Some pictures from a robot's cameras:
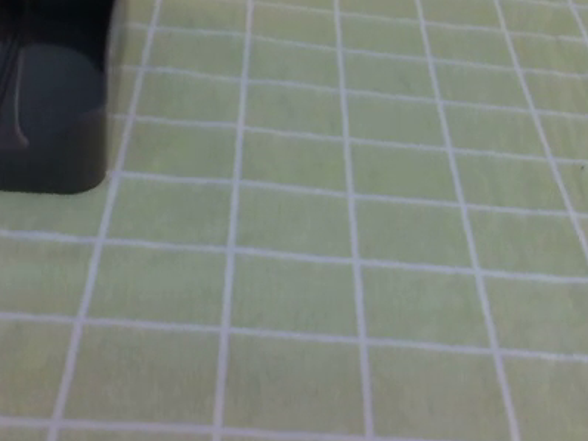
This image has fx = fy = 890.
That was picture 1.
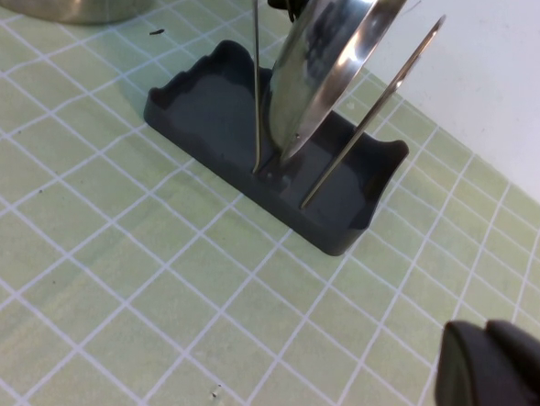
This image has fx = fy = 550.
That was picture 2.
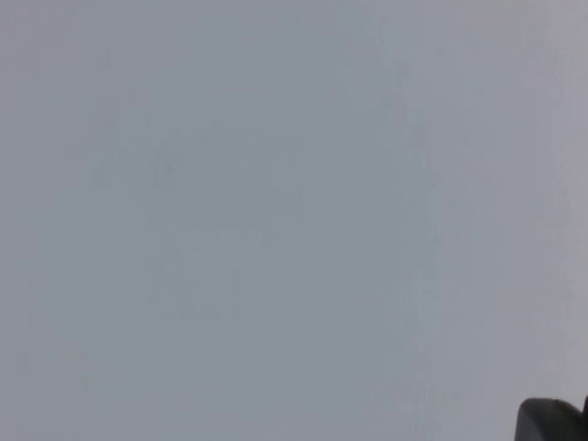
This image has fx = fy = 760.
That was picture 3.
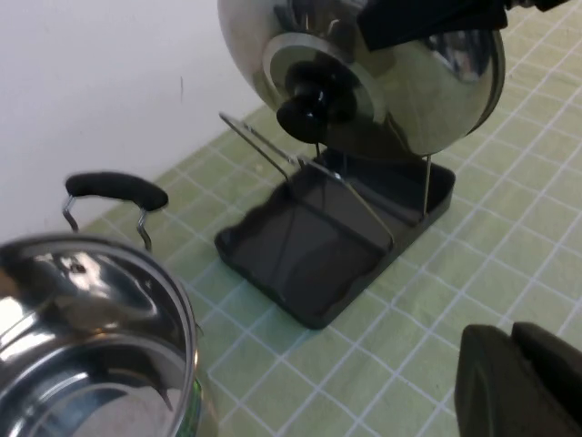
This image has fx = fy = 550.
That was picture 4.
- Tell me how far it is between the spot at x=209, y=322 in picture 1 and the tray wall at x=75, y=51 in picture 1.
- roughly 7.0 inches
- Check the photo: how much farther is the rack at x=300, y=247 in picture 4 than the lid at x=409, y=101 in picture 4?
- roughly 7.9 inches
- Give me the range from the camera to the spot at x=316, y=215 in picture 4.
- roughly 23.4 inches
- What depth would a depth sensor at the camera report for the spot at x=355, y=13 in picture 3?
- roughly 17.6 inches
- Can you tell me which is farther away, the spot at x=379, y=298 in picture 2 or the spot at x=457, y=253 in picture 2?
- the spot at x=457, y=253 in picture 2
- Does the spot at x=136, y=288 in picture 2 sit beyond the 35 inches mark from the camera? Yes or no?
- no
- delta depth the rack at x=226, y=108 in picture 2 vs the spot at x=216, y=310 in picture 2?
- roughly 5.1 inches
